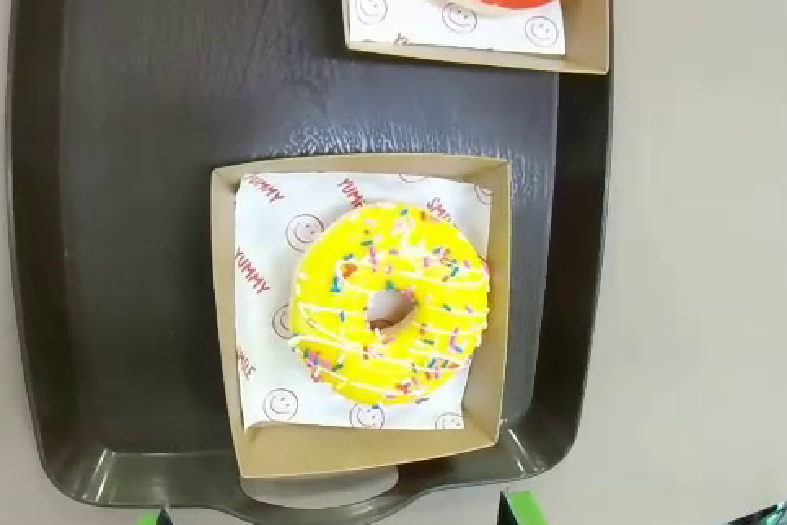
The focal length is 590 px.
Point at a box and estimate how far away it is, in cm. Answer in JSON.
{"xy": [282, 449], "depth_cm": 28.6}
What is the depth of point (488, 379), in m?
0.294
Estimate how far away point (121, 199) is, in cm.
26.4
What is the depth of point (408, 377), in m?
0.274
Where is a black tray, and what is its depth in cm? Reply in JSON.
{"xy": [180, 52], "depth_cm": 25.0}
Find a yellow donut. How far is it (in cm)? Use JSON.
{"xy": [386, 245], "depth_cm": 25.5}
